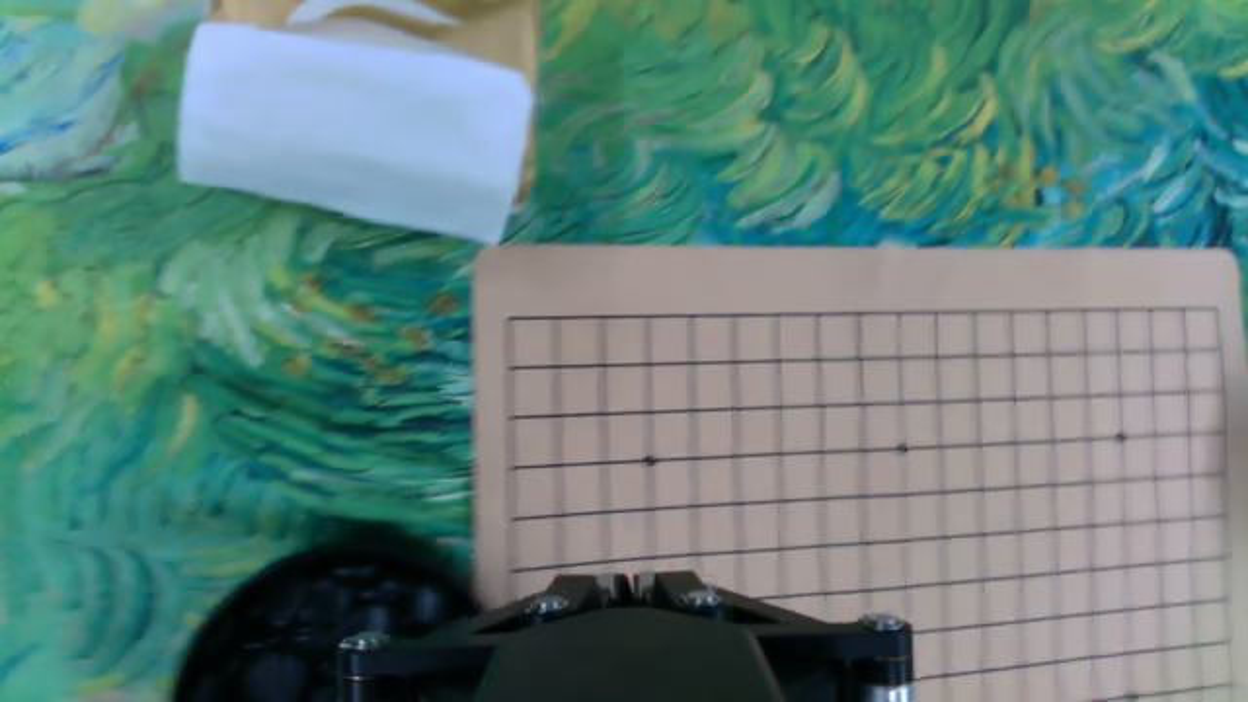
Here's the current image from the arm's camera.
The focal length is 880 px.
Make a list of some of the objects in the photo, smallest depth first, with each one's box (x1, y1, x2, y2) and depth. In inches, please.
- black round bowl: [174, 544, 480, 702], 14.2 in
- wooden grid board: [476, 248, 1244, 702], 19.0 in

